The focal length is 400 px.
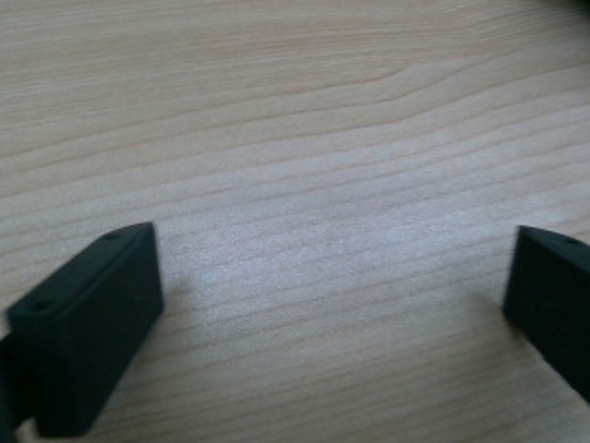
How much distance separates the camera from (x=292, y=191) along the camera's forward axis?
118 millimetres

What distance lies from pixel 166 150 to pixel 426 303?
8.8cm

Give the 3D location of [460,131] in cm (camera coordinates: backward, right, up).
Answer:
(-12.8, 5.3, 2.9)

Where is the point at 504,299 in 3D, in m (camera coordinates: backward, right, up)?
(-0.102, 0.054, -0.020)

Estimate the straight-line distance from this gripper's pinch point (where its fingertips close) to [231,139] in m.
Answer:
0.05

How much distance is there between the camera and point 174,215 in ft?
0.38

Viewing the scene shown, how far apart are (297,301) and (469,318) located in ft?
0.14

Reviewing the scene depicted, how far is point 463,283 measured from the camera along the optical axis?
0.350 ft

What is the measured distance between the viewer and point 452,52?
0.14 m

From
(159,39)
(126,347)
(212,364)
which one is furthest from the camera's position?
(159,39)

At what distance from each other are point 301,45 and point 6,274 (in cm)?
11.8

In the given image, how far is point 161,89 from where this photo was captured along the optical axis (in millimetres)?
135

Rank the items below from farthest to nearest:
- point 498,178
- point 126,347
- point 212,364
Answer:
point 498,178
point 212,364
point 126,347

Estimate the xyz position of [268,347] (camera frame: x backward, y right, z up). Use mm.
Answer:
(-99, -7, -31)

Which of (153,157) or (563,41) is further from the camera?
(563,41)

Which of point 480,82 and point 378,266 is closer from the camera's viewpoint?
point 378,266

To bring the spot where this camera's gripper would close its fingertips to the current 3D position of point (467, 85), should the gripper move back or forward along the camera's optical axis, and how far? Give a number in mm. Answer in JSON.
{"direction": "forward", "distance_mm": 23}

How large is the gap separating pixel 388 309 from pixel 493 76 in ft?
0.30

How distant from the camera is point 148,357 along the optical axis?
0.322 ft

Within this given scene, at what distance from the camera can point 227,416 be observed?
0.09m

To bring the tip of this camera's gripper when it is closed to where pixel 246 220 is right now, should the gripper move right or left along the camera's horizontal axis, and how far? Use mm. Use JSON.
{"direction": "left", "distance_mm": 24}

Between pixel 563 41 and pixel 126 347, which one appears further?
pixel 563 41

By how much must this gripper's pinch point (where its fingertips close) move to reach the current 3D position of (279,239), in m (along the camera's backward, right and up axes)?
(0.002, -0.014, 0.003)

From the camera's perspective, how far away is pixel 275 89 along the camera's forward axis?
0.14 metres

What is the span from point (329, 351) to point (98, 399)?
0.172 feet

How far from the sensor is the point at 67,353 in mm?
59

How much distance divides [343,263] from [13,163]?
0.10 meters
